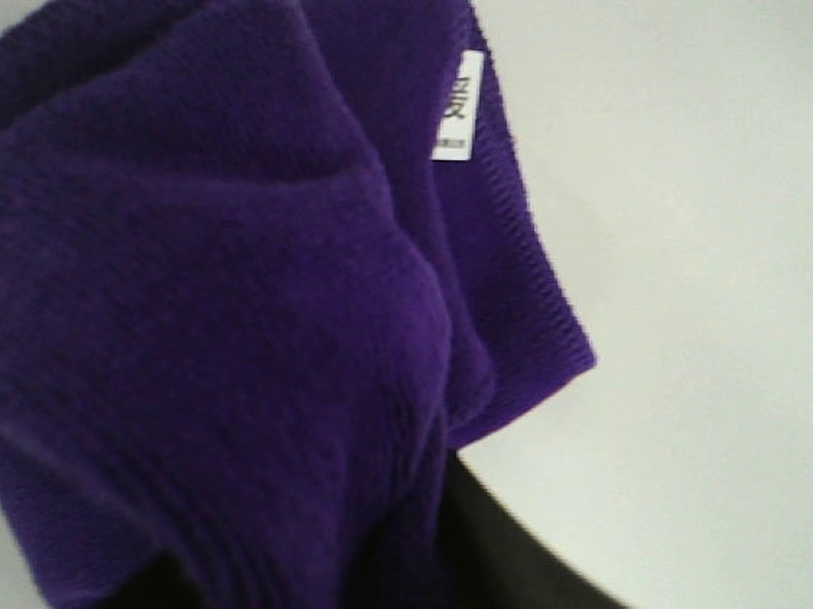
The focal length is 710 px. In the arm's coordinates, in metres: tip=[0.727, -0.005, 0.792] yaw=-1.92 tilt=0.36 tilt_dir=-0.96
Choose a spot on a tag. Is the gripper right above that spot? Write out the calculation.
Tag: pixel (461, 104)
Where the gripper would land: (347, 501)
Offset right in the image: about 0.041 m
Offset up in the image: about 0.081 m
Image right, in the arm's axes = (cos(yaw), sin(yaw)) = (cos(-1.92), sin(-1.92)) = (-0.342, -0.940)
Image up, in the arm's axes = (-sin(yaw), cos(yaw)) = (0.940, -0.342)
Move = offset right * image right + offset up * image up = 0.041 * (-0.342, -0.940) + 0.081 * (0.940, -0.342) = (0.062, -0.066) m
Goal = tip + move = (0.727, -0.005) + (0.062, -0.066) = (0.789, -0.071) m
Distance to move = sqrt(0.062^2 + (-0.066)^2) = 0.091 m
Lined up (within 0.02 m)? 0.091 >= 0.02, so no
